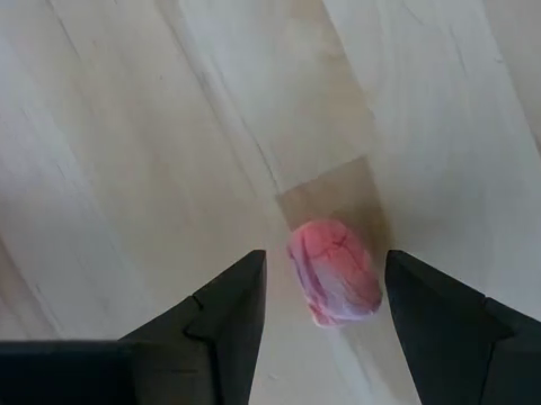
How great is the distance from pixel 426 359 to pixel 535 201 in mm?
72

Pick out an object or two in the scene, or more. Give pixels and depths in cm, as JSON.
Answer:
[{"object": "pink toy fruit", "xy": [330, 270], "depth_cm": 9.7}]

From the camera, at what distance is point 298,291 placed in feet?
0.392

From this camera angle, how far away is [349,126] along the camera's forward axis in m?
0.112

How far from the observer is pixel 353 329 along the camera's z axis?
120 mm

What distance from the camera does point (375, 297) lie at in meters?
0.099

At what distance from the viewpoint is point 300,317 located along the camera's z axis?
4.75 inches

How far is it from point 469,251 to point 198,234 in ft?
0.291

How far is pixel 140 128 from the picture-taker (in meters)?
0.116

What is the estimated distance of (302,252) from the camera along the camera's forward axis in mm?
100

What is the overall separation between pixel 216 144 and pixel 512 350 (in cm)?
9.2

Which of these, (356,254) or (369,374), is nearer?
(356,254)

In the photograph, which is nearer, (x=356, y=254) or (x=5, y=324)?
(x=356, y=254)

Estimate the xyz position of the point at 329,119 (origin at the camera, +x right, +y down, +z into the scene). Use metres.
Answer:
(0.019, -0.026, 0.112)

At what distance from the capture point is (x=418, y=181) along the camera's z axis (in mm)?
113

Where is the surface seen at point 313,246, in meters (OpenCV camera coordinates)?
(0.012, 0.012, 0.100)

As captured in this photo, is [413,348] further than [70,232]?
No

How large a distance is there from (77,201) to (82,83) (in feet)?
0.119
